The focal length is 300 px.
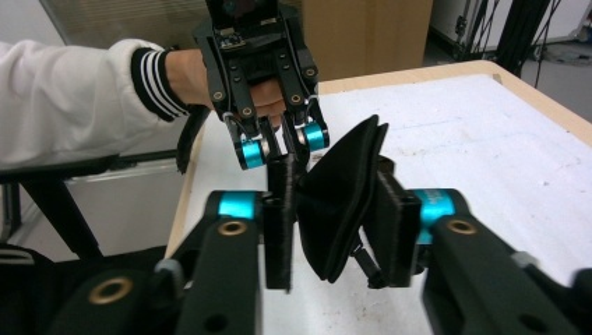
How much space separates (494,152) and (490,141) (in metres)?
0.02

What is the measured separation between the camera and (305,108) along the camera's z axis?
17.8 cm

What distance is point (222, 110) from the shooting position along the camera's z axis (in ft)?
0.59

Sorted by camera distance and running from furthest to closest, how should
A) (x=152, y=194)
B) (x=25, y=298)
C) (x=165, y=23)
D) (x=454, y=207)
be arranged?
(x=165, y=23) > (x=152, y=194) > (x=25, y=298) > (x=454, y=207)

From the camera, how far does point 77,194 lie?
1469mm

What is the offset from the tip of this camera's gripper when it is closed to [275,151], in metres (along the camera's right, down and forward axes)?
(-0.020, -0.015, 0.051)

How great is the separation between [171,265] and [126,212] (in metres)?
1.47

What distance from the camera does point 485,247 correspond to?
66 mm

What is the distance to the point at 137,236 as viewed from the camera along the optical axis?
1.23m

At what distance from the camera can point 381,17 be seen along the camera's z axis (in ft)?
5.90

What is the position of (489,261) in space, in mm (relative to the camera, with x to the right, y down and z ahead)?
(40, 20, 62)

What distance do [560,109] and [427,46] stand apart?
2.08 meters

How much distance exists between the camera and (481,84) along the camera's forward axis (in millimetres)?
524

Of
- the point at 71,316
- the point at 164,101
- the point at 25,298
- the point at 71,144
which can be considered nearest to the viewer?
the point at 71,316

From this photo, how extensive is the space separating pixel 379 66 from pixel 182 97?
190.6 cm

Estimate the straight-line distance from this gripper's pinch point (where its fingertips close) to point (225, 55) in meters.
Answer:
0.12

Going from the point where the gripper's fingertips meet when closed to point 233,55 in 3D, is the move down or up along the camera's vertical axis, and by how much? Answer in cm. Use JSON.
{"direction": "up", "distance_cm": 7.7}

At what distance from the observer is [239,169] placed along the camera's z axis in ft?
1.35

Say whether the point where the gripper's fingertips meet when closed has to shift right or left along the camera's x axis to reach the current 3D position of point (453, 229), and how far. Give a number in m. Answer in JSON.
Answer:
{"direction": "right", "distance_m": 0.029}

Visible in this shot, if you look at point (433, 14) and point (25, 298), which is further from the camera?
point (433, 14)

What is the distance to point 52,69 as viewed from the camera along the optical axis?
0.31 metres

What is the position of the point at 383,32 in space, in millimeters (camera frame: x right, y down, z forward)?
(535, -824, 1859)

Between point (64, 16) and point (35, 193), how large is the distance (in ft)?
5.97

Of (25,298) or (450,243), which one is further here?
(25,298)

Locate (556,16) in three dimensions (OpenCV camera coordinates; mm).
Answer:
(1728, -1002, 2007)

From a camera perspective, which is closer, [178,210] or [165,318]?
[165,318]

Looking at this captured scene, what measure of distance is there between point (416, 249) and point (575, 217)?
0.33 meters
